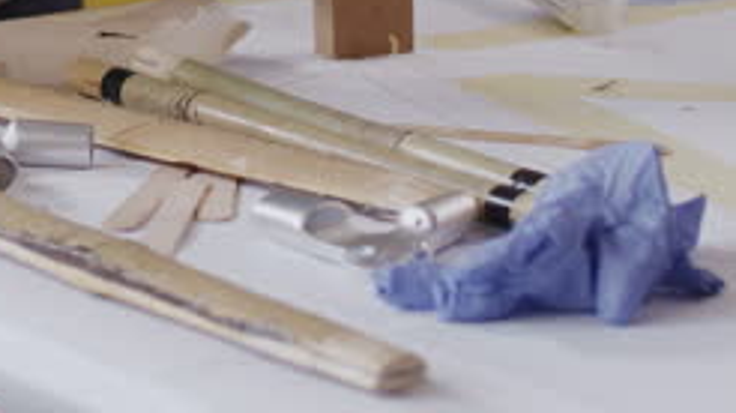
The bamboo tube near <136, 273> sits 5.3 feet from the camera.
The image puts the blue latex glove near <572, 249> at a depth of 5.3 feet.
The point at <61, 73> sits 6.6 feet from the camera.
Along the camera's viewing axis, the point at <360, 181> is 5.7 feet out.
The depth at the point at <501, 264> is 5.3 feet.
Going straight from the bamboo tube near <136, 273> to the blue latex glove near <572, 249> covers 0.7 feet.
